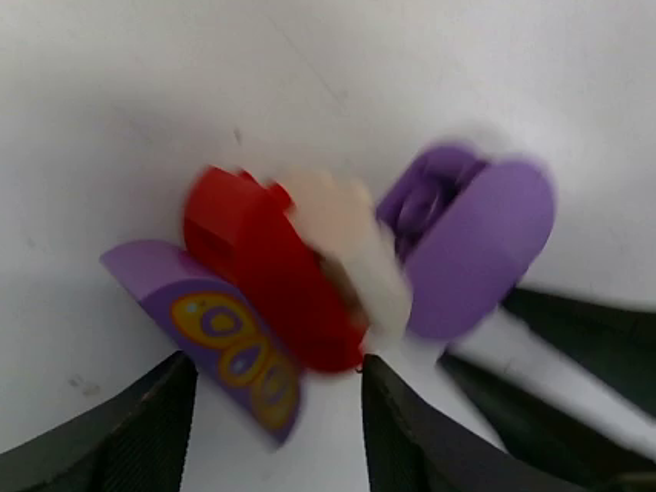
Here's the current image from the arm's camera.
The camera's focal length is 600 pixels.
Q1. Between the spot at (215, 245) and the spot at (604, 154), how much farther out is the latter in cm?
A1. 8.8 centimetres

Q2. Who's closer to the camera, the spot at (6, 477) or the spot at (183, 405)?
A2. The spot at (6, 477)

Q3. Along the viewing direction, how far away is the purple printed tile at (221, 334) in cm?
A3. 13.5 centimetres

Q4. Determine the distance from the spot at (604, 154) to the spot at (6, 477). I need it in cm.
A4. 22.6 centimetres

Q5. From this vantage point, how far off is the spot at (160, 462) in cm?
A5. 10.9 centimetres

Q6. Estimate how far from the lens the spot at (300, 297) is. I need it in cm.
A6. 14.3 centimetres

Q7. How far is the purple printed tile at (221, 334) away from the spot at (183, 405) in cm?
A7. 1.8 centimetres

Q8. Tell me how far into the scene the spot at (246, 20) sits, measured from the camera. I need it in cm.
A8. 15.9 centimetres

